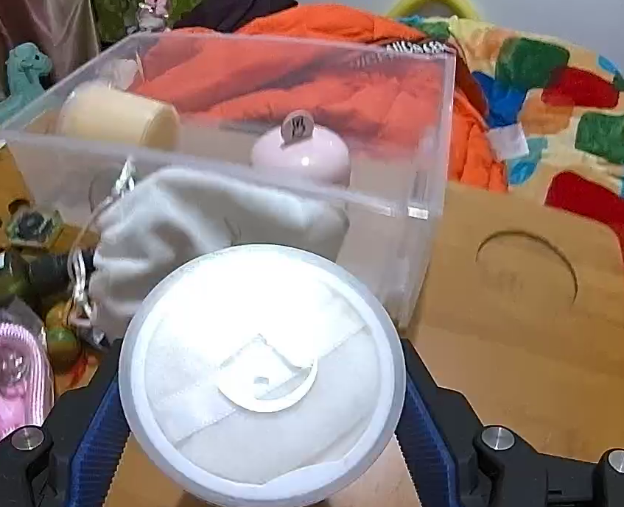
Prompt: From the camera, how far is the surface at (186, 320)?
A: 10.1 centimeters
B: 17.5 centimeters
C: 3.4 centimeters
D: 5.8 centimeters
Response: A: 10.1 centimeters

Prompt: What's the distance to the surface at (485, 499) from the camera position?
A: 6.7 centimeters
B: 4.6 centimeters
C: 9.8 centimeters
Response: A: 6.7 centimeters

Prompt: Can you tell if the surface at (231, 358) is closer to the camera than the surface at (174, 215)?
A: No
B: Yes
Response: B: Yes

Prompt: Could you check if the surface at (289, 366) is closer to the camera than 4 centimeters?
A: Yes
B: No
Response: B: No

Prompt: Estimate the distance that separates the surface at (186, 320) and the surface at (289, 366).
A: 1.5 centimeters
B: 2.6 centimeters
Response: B: 2.6 centimeters

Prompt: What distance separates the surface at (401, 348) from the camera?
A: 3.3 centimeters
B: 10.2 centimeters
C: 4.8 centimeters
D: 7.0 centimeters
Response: B: 10.2 centimeters

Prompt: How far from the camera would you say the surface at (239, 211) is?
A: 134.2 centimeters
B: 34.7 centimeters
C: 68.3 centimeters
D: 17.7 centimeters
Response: D: 17.7 centimeters

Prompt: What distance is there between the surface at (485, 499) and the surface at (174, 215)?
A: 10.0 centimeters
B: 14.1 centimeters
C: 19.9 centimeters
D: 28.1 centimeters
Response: B: 14.1 centimeters

